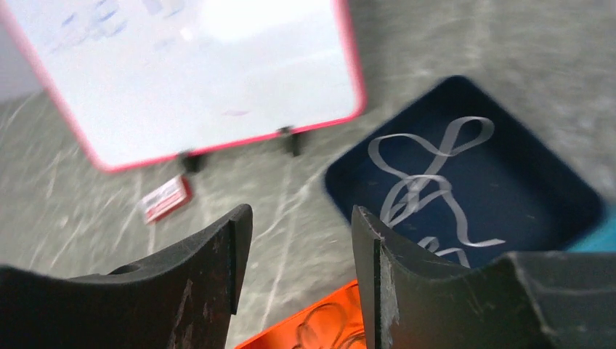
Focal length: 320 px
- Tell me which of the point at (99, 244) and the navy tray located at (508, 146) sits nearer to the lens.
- The navy tray located at (508, 146), by the look of it.
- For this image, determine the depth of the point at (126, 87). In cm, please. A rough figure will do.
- The depth is 40 centimetres.
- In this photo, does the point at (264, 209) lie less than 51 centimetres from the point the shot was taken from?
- yep
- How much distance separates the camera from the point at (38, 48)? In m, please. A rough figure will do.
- About 0.41 metres from the camera.
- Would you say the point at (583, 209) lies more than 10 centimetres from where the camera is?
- yep
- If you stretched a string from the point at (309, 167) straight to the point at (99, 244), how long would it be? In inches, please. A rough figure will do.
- About 14 inches.
